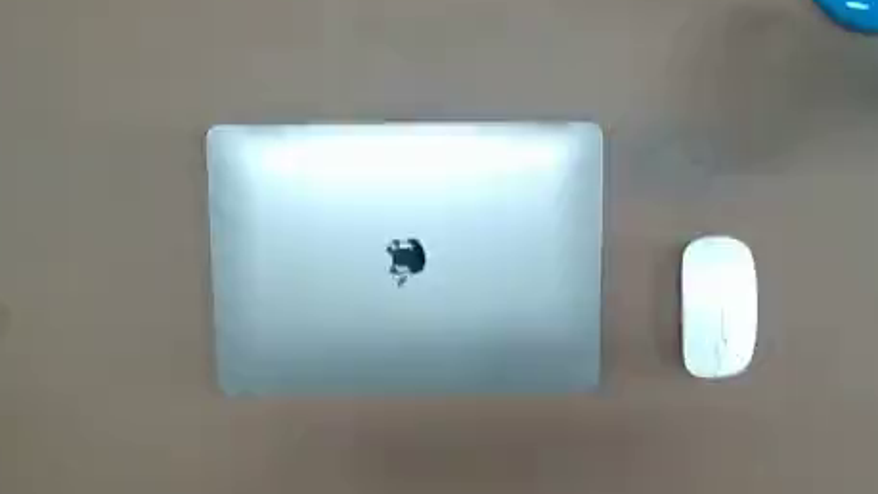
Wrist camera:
Q1. Which way should a wrist camera swing, left or right, to re-center its view from the MacBook to the white mouse?
A1. right

Q2. Which side edge, left or right, could the white mouse reach only after the longer sideways trip?
A2. left

